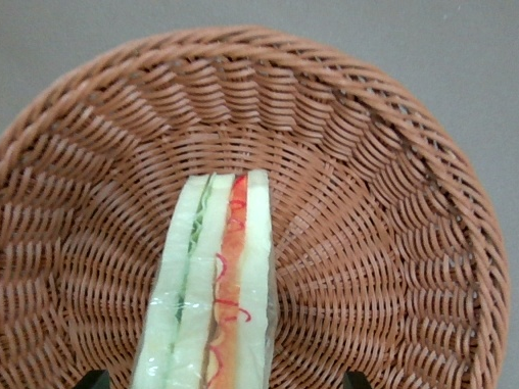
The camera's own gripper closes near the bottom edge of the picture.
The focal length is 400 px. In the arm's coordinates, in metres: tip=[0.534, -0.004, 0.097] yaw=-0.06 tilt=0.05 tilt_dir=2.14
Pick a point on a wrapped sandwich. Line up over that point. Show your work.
Wrapped sandwich: pixel (210, 337)
Where the gripper would land: (229, 377)
Error right in the image ~ -0.006 m
Error up in the image ~ 0.019 m
Image right, in the arm's axes = (cos(yaw), sin(yaw)) = (cos(-0.06), sin(-0.06)) = (0.998, -0.060)
Image up, in the arm's axes = (-sin(yaw), cos(yaw)) = (0.060, 0.998)
Move = error right * image right + error up * image up = -0.006 * (0.998, -0.060) + 0.019 * (0.060, 0.998) = (-0.005, 0.019) m
Goal = tip + move = (0.534, -0.004) + (-0.005, 0.019) = (0.529, 0.015) m
Distance to move = sqrt((-0.005)**2 + 0.019**2) = 0.01965 m
Lined up to begin with (within 0.02 m)? 0.01965 < 0.02, so yes
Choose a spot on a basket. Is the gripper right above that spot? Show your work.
Basket: pixel (410, 265)
Where the gripper would land: (229, 377)
Error right in the image ~ 0.102 m
Error up in the image ~ 0.032 m
Image right, in the arm's axes = (cos(yaw), sin(yaw)) = (cos(-0.06), sin(-0.06)) = (0.998, -0.060)
Image up, in the arm's axes = (-sin(yaw), cos(yaw)) = (0.060, 0.998)
Move = error right * image right + error up * image up = 0.102 * (0.998, -0.060) + 0.032 * (0.060, 0.998) = (0.104, 0.026) m
Goal = tip + move = (0.534, -0.004) + (0.104, 0.026) = (0.638, 0.022) m
Distance to move = sqrt(0.104**2 + 0.026**2) = 0.107 m
Lined up (within 0.02 m)? 0.107 >= 0.02, so no
